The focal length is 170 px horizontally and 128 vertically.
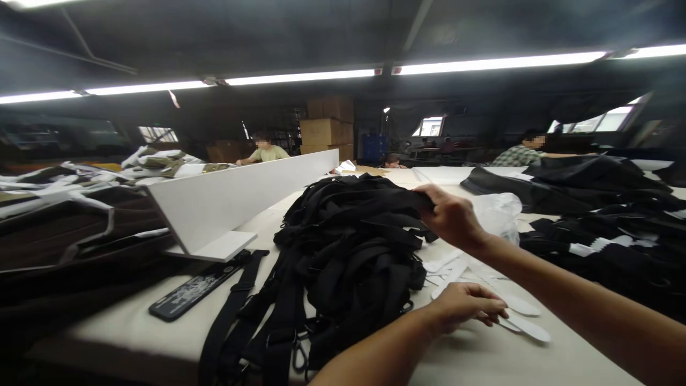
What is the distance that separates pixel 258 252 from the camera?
1.622 ft

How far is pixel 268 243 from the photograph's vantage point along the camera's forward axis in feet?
1.795

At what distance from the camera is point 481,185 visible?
985 mm

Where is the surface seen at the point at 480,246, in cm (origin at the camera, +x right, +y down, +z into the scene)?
(17.4, 9.2, 21.2)

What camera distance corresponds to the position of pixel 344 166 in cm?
153.3

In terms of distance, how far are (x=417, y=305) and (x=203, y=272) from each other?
521mm

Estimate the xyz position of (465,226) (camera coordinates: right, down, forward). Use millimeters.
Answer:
(158, 60, 218)

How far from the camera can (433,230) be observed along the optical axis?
0.243 metres

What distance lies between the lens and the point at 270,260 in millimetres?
490

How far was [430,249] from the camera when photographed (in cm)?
50.7

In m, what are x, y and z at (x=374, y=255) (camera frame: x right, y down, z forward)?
(0.069, 0.195, 0.386)

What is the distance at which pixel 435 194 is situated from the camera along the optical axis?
234 millimetres

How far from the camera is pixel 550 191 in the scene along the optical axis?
0.701 meters

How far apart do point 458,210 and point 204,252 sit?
57.2 centimetres
